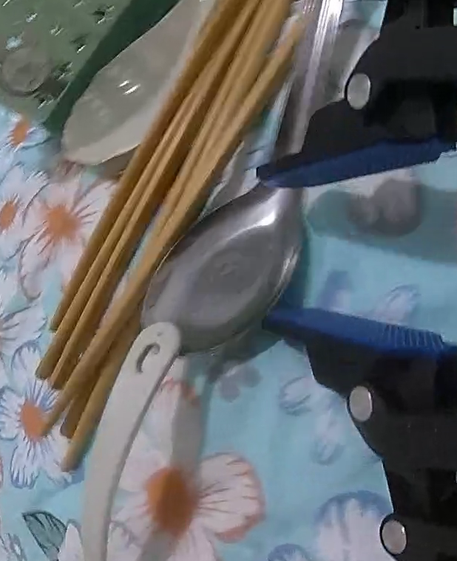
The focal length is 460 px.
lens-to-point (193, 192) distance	6.2 inches
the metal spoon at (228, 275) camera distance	5.1 inches
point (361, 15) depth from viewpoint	5.3 inches
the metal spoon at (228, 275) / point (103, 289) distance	2.6 inches
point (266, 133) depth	5.9 inches
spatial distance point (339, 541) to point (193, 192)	4.8 inches
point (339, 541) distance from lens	4.0 inches
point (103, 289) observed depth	6.9 inches
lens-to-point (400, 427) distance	2.8 inches
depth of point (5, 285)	8.6 inches
